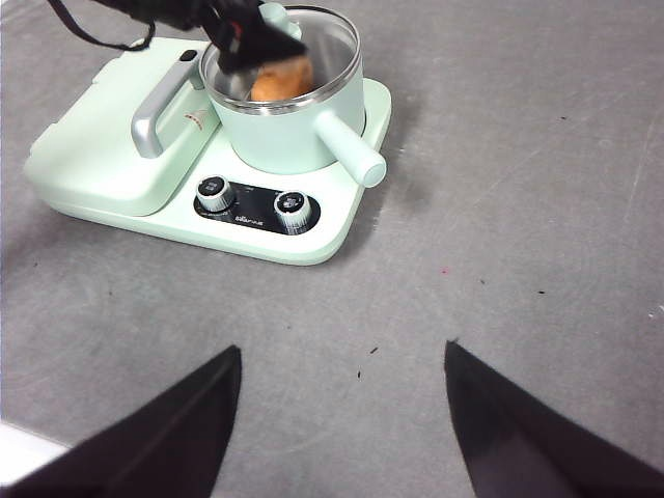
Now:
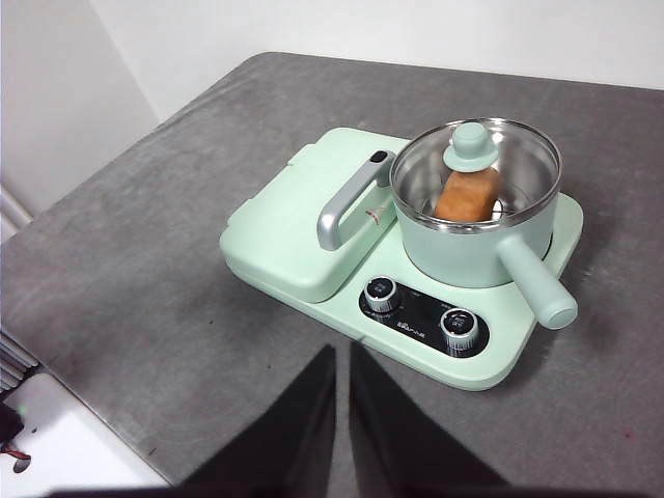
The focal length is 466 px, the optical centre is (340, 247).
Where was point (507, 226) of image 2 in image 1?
[319, 101]
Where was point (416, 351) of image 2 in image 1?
[258, 239]
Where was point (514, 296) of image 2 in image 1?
[339, 174]
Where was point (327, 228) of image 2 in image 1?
[143, 135]
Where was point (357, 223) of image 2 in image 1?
[177, 128]
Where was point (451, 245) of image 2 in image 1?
[273, 128]
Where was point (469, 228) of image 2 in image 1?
[286, 107]
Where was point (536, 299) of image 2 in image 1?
[350, 161]
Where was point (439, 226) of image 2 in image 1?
[259, 110]
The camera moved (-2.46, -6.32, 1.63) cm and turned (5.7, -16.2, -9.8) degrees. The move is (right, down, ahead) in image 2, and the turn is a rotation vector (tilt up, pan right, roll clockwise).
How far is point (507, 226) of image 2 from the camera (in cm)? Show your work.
In image 1: (319, 101)
Lens distortion: small
Without the rotation = (319, 101) rotated by (-5.7, 16.2, 9.8) degrees = (473, 156)
Disparity in y = 156 - 226 = -70 px
Pixels from centre = 156 - 247 = -91 px
Depth = (focal length · move down - pixels from centre · move ahead) / disparity = (466 · (-6.32) - (-91) · 1.63) / (-70) = (-2945.12 - (-148.33)) / (-70) = -2796.79 / (-70) = 40.0 cm
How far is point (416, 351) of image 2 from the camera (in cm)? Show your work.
In image 1: (258, 239)
Lens distortion: small
Without the rotation = (258, 239) rotated by (-5.7, 16.2, 9.8) degrees = (389, 283)
Disparity in y = 283 - 351 = -68 px
Pixels from centre = 283 - 247 = 36 px
Depth = (focal length · move down - pixels from centre · move ahead) / disparity = (466 · (-6.32) - 36 · 1.63) / (-68) = (-2945.12 - 58.68) / (-68) = -3003.8 / (-68) = 44.2 cm
